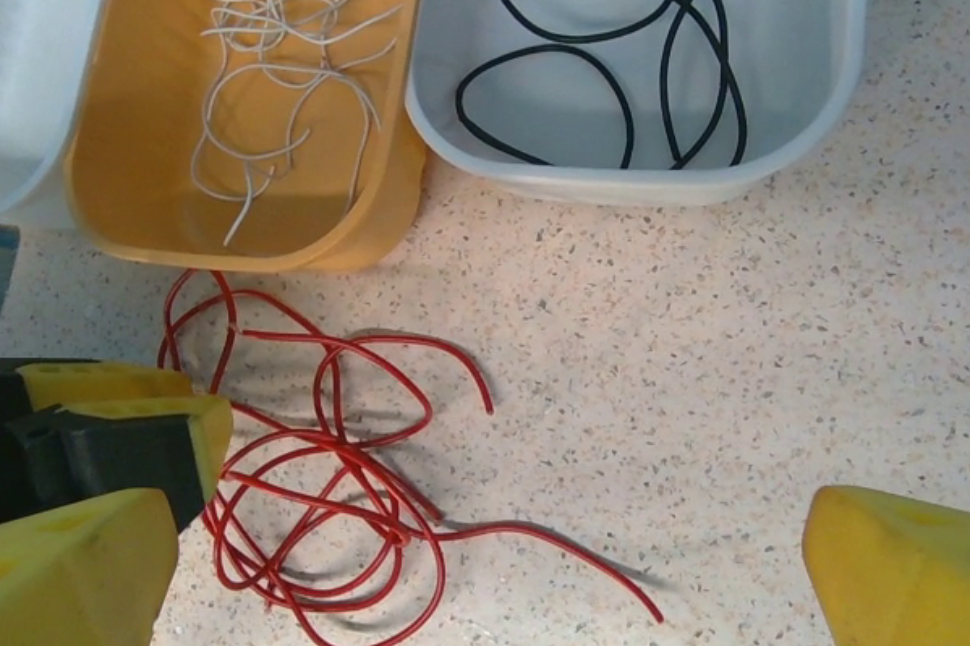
For the TCP to aim directly at the white plastic tray at pixel (794, 0), the required in-plane correction is 0.133 m right and 0.063 m up.
Moving straight along its axis, the tool tip reaches the level of the white plastic tray at pixel (794, 0) after 0.227 m.
